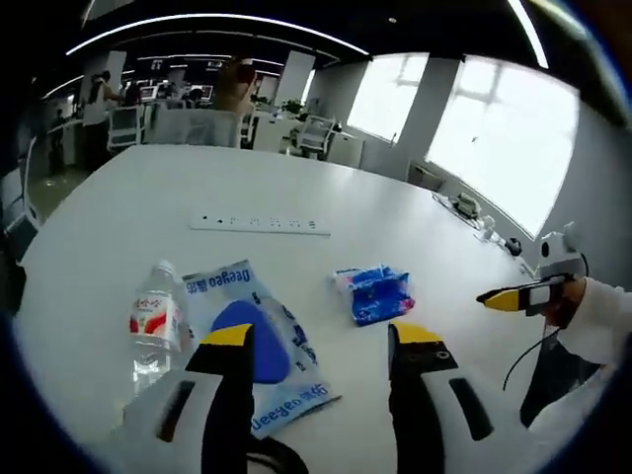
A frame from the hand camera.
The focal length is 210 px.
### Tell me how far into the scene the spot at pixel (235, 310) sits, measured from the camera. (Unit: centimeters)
22.3 cm

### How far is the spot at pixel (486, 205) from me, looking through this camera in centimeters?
169.6 cm

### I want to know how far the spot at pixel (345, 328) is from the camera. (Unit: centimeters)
26.6 cm

